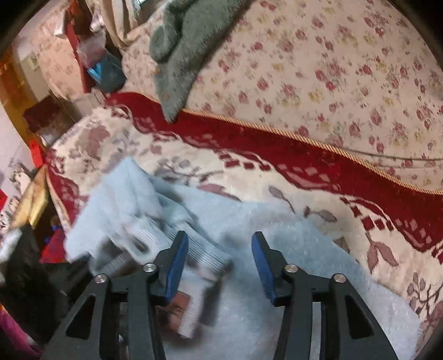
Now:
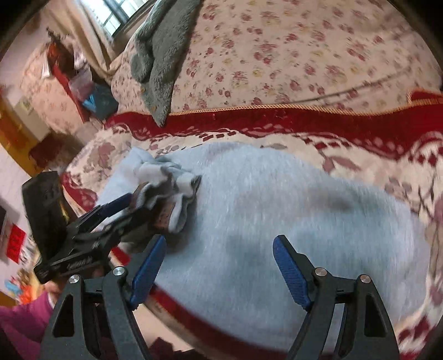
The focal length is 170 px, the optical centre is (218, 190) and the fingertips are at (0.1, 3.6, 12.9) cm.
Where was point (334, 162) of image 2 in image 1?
[377, 252]
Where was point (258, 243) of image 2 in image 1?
out of view
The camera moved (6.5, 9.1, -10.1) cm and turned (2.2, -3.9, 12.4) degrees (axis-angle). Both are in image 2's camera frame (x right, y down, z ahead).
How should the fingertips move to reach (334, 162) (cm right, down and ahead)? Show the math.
Match in image 1: (377, 252)
Lens distortion: too large to triangulate
Estimated depth: about 23.5 cm
Right of the camera: about 19.3 cm
Down from the camera: about -4.8 cm
Offset = (right, down, depth) - fingertips = (19.3, -4.8, 23.5) - (0.1, 3.6, 12.9) = (19.2, -8.4, 10.6) cm
Is that point where the fingertips would close? no
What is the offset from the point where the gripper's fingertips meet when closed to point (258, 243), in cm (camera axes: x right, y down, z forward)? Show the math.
Match in image 1: out of view, so can't triangulate
Estimated depth: about 16.4 cm
Right of the camera: about 4.0 cm
Down from the camera: about 5.3 cm
Offset = (right, down, depth) - fingertips = (4.0, 5.3, 16.4) - (0.1, 3.6, 12.9) = (3.9, 1.7, 3.5) cm
Is that point where the fingertips would close? no
